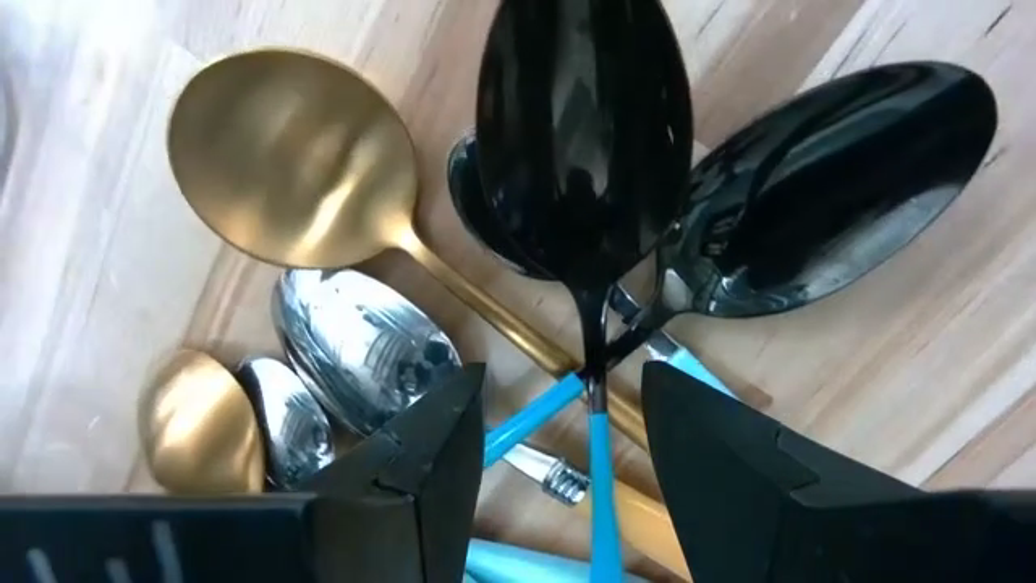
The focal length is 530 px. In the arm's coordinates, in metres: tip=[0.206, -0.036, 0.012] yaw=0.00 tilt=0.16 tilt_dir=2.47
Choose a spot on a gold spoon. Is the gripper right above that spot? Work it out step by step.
Gold spoon: pixel (300, 162)
Where the gripper would land: (574, 347)
Gap right in the image: about -0.064 m
Gap up in the image: about 0.046 m
Image right, in the arm's axes = (cos(yaw), sin(yaw)) = (cos(0.00), sin(0.00)) = (1.000, 0.000)
Image up, in the arm's axes = (-sin(yaw), cos(yaw)) = (0.000, 1.000)
Move = gap right * image right + gap up * image up = -0.064 * (1.000, 0.000) + 0.046 * (0.000, 1.000) = (-0.064, 0.046) m
Goal = tip + move = (0.206, -0.036) + (-0.064, 0.046) = (0.142, 0.010) m
Length of the move = sqrt((-0.064)^2 + 0.046^2) = 0.079 m
Lined up (within 0.02 m)? 0.079 >= 0.02, so no
